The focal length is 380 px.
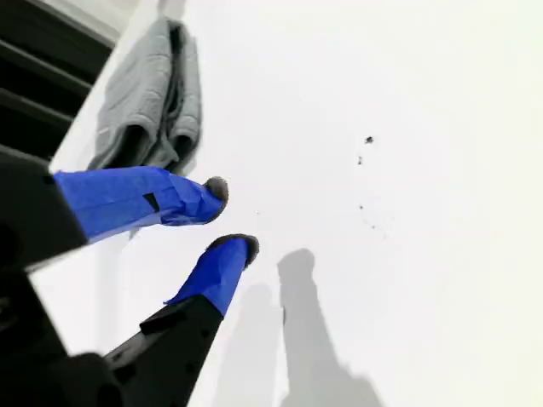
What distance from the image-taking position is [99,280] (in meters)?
0.316

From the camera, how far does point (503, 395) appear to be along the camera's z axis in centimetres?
9.6

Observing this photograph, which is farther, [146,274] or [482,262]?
[146,274]

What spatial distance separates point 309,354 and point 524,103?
109mm

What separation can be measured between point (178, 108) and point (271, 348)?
0.193 metres

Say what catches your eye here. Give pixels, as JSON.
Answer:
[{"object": "towel", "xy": [148, 96]}]

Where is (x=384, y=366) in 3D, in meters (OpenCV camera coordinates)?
(0.035, 0.051, 0.121)

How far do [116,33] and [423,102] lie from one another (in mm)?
1991

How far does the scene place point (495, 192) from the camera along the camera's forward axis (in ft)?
0.371

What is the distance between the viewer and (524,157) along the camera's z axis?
110 millimetres

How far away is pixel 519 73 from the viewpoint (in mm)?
117

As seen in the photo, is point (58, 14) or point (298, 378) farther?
point (58, 14)

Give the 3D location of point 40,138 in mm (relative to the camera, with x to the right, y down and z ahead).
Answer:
(-1023, -289, 1723)

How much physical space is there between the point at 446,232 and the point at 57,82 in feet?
6.655

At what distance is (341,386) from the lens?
0.129m

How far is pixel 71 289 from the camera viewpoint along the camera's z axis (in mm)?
365

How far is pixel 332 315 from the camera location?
0.141m
